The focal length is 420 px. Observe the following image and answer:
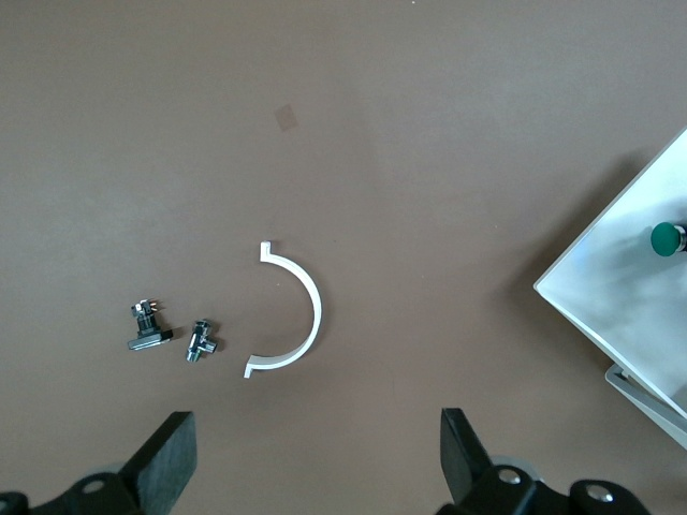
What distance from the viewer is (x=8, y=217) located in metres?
0.573

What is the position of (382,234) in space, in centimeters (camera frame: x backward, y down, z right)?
(-56.0, -3.7, 4.8)

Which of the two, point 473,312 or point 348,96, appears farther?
point 473,312

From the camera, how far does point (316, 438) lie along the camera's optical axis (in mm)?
612

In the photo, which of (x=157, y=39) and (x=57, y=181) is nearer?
(x=157, y=39)

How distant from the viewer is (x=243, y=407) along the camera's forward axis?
23.92 inches

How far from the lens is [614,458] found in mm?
601

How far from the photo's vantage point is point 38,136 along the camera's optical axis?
0.553 m

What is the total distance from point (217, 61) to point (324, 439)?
0.542m

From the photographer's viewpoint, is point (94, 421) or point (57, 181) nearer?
point (57, 181)

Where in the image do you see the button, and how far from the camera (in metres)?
(668, 239), 0.487 metres

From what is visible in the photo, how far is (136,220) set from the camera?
568mm

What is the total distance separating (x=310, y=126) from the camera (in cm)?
54.0

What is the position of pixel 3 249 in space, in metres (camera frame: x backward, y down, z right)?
(-0.581, -0.018, -0.483)

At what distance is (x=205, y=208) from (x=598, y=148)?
1.715 feet

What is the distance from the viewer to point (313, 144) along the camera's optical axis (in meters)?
0.544

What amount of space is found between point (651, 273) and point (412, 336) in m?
0.311

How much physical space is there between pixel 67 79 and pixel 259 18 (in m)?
0.266
